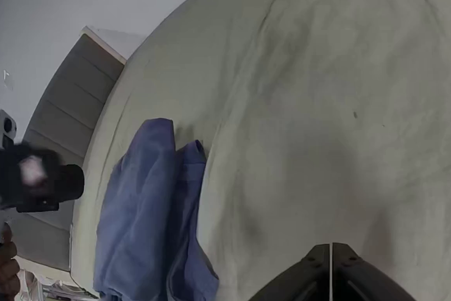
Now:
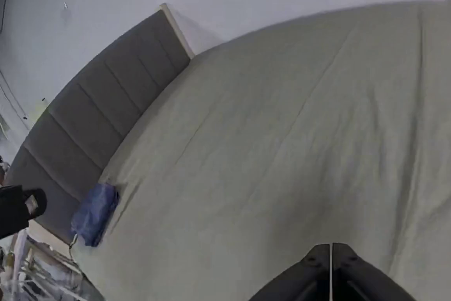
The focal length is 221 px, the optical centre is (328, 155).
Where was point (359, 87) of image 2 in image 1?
[226, 20]
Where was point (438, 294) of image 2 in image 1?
[266, 189]
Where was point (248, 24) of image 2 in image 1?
[162, 12]
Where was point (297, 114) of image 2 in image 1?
[177, 67]
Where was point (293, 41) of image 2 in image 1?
[192, 9]
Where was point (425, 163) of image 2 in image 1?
[263, 55]
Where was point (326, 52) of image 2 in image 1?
[212, 5]
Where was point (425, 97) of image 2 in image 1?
[280, 0]
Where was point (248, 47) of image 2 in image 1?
[161, 31]
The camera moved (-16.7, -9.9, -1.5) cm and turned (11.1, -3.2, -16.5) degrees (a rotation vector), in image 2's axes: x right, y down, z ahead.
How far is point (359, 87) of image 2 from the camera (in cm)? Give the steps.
In image 1: (226, 20)
Lens distortion: too large to triangulate
Depth by eye: about 42.5 cm
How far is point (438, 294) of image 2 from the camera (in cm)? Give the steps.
In image 1: (266, 189)
Lens distortion: too large to triangulate
Depth by eye: about 18.5 cm
